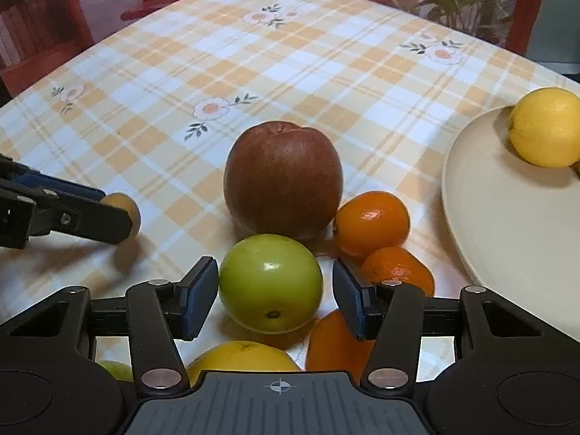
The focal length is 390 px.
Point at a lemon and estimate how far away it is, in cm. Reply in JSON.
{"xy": [549, 127], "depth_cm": 20.1}
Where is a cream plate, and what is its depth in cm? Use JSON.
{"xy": [526, 253], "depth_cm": 18.7}
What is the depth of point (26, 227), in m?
0.118
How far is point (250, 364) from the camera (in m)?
0.123
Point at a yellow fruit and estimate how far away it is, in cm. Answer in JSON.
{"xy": [242, 357], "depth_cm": 12.6}
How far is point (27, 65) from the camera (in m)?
0.589
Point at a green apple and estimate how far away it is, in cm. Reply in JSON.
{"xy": [271, 283], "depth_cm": 15.6}
